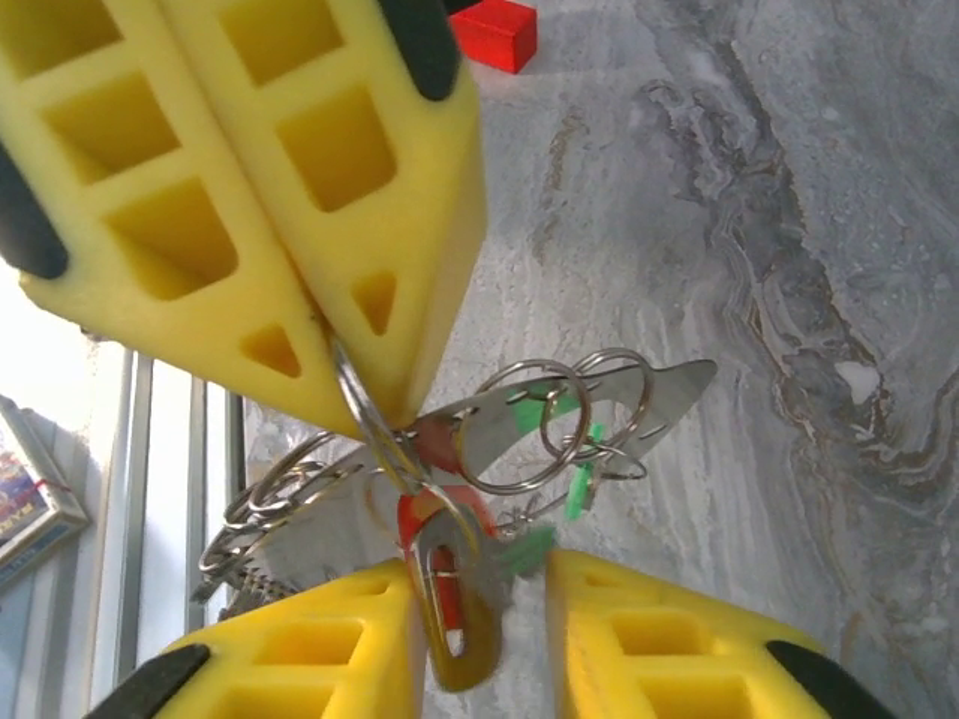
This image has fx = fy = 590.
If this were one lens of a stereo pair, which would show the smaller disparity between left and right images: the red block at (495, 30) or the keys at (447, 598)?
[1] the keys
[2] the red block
2
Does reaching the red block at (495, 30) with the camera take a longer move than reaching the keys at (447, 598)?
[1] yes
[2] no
1
